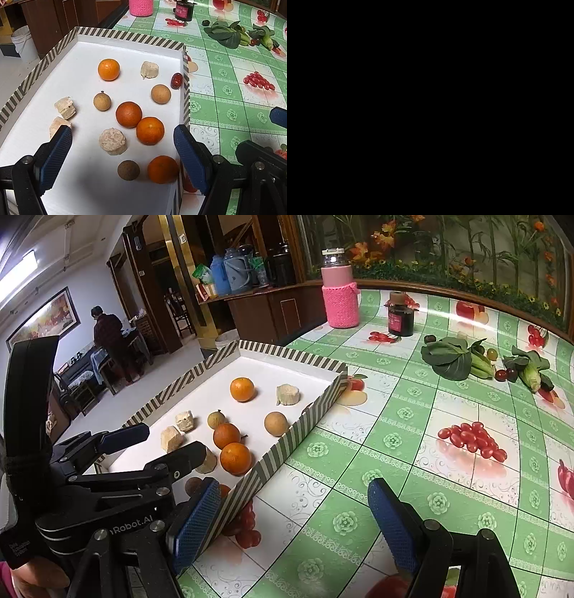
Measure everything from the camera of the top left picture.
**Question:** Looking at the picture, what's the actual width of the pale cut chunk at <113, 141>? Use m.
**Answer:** 0.032 meters

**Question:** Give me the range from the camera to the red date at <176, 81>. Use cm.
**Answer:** 23.2 centimeters

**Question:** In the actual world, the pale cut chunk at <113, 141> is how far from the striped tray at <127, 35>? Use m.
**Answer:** 0.204 meters

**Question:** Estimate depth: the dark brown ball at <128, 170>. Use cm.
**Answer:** 14.2 centimeters

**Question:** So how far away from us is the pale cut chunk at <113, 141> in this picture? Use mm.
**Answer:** 162 millimeters

